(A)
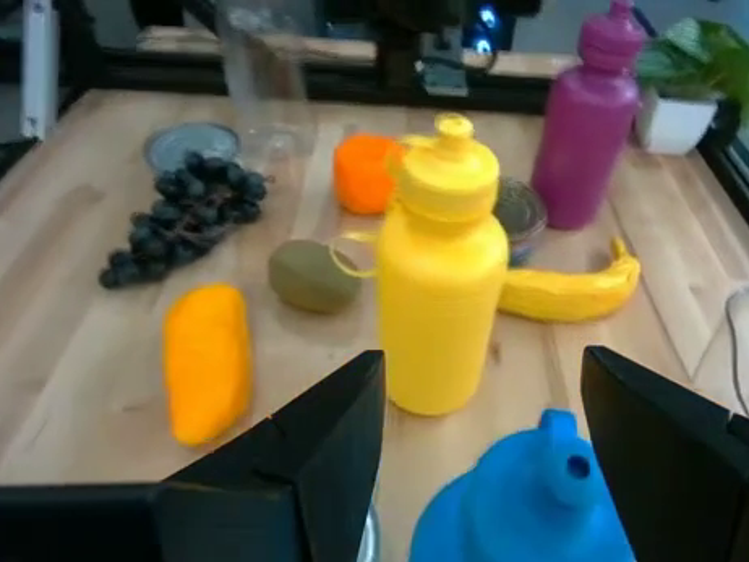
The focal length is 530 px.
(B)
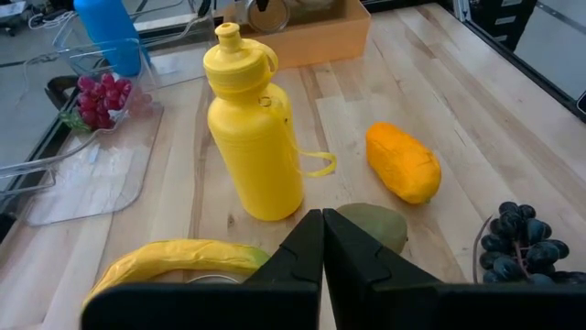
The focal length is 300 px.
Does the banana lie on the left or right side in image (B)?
left
